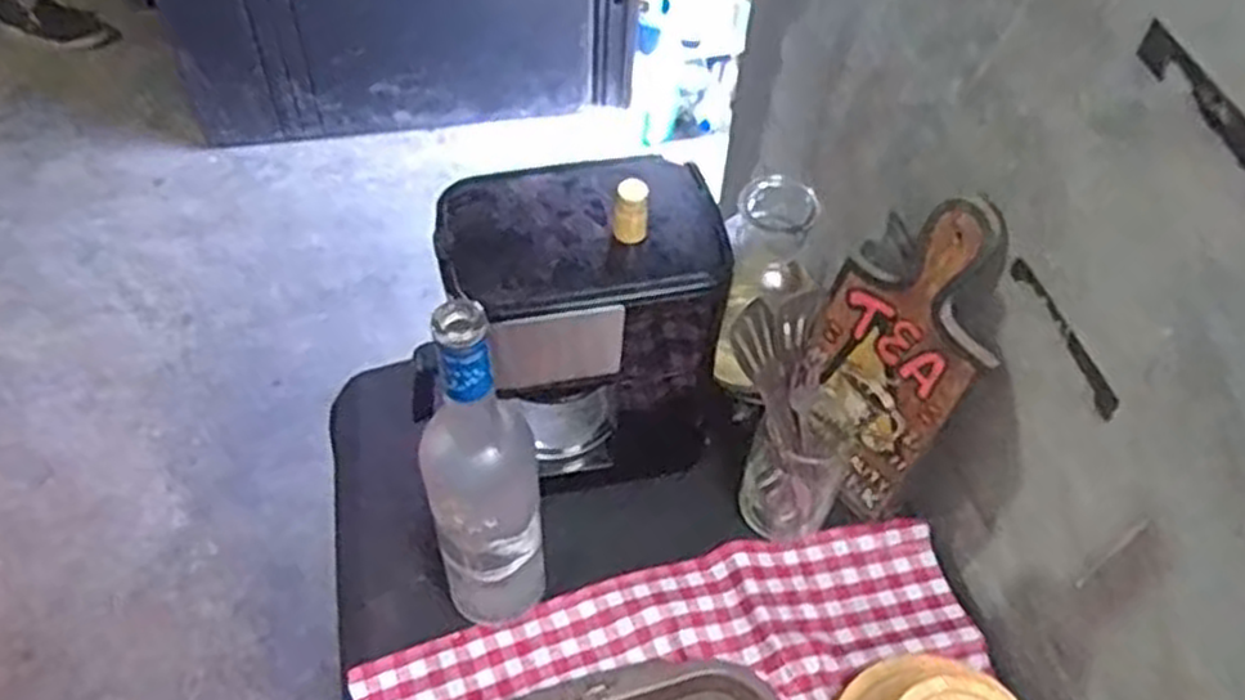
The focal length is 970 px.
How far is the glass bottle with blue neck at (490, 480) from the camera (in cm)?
64.6
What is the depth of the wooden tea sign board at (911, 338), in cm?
76.5
